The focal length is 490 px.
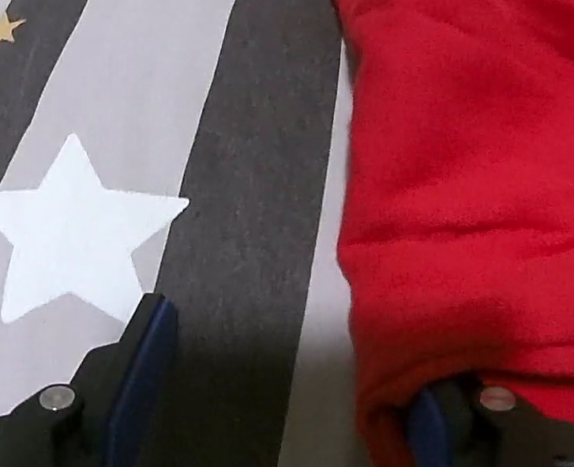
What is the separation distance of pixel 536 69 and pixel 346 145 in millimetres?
65

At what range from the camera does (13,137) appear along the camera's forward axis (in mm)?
143

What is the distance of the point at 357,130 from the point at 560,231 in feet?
0.206

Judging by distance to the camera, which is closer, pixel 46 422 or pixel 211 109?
pixel 46 422

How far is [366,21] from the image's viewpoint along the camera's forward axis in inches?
5.37

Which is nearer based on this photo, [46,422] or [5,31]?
[46,422]

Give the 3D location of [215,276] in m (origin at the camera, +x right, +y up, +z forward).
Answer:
(-0.019, -0.012, 0.127)

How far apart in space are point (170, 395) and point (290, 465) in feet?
0.114

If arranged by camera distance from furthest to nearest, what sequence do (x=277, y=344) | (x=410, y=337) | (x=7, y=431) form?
(x=277, y=344) → (x=410, y=337) → (x=7, y=431)

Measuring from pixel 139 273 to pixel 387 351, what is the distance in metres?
0.068

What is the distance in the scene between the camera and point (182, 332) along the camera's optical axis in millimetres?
122

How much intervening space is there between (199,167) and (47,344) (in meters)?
0.067

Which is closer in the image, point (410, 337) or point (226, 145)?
point (410, 337)

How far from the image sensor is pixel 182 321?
12.4 cm

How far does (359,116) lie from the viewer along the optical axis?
0.131 m

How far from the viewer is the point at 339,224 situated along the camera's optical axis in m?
0.132

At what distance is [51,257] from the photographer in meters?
0.129

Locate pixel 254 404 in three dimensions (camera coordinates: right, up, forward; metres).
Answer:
(-0.008, -0.043, 0.117)

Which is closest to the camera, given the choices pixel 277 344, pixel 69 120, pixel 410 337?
pixel 410 337

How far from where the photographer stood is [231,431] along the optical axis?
11.4cm

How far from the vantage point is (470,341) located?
0.097 meters

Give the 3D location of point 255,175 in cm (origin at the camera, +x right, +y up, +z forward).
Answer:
(-0.9, 1.6, 13.8)

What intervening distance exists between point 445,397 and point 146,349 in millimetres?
63
